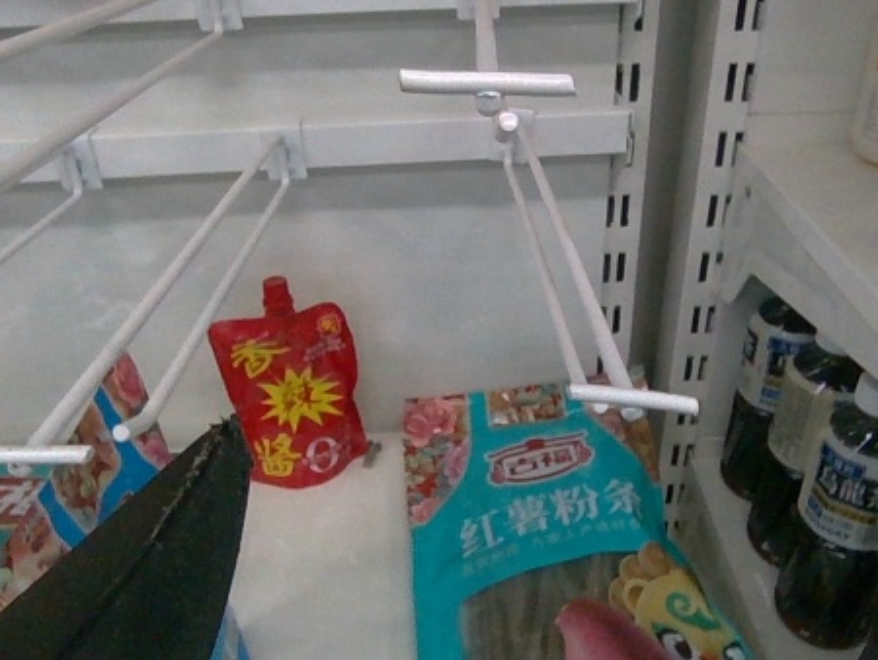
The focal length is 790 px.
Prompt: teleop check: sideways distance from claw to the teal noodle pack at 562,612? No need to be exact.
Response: right: 3 centimeters

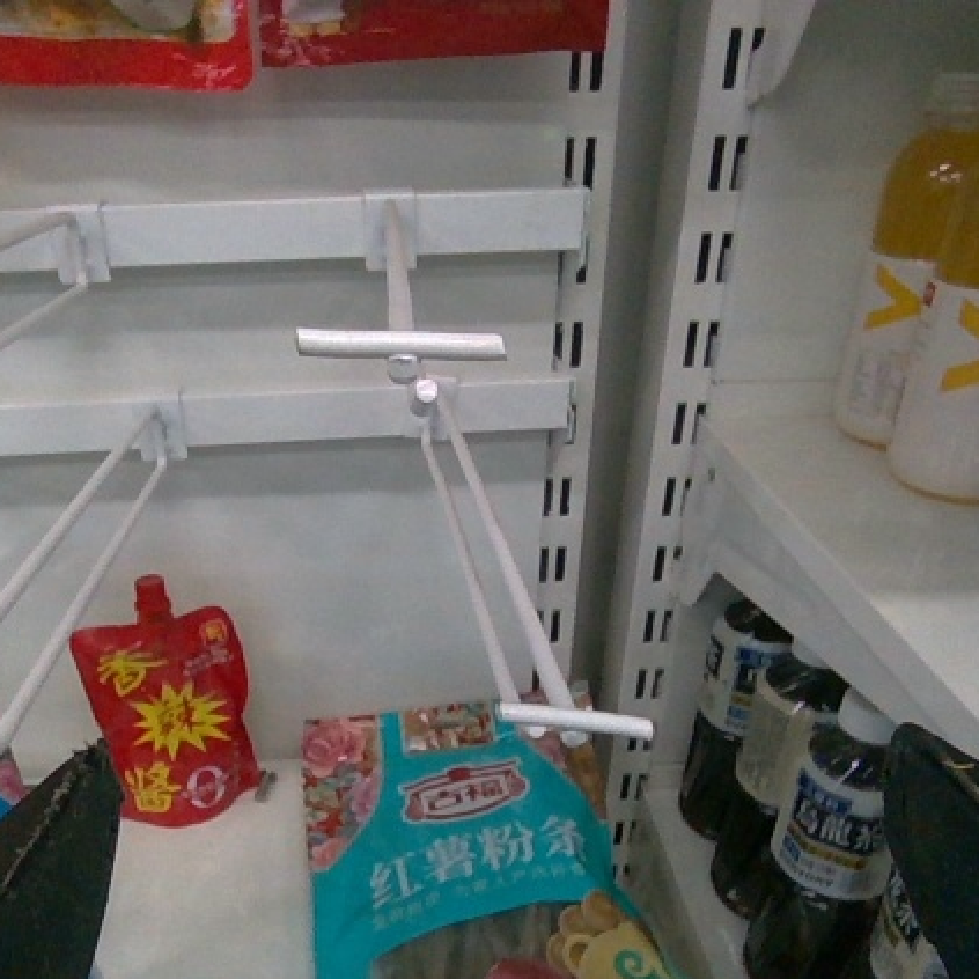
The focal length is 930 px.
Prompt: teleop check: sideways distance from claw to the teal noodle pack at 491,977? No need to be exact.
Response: right: 3 centimeters

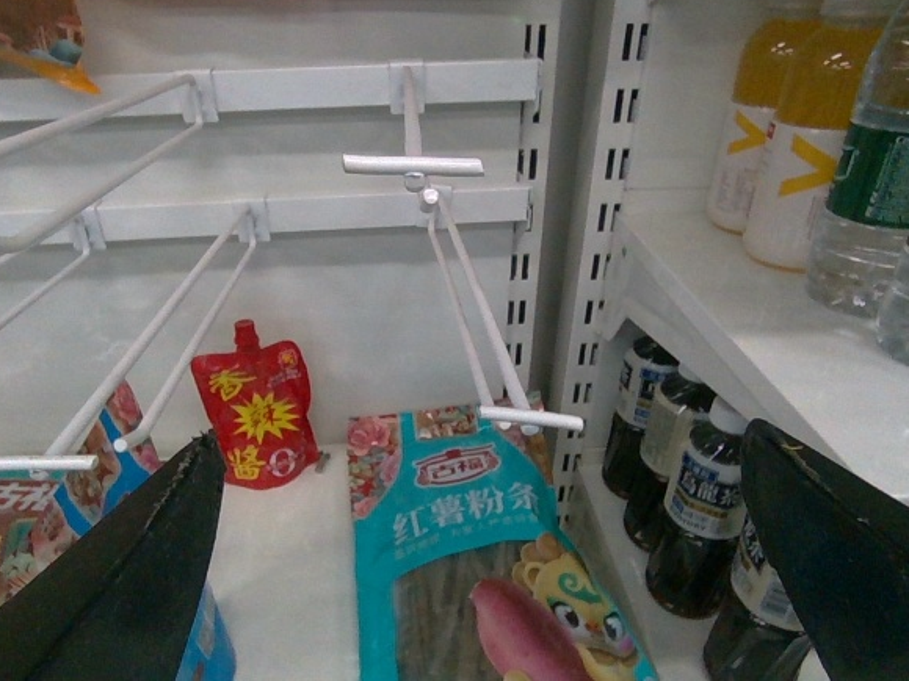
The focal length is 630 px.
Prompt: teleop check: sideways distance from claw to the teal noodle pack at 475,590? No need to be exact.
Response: right: 3 centimeters

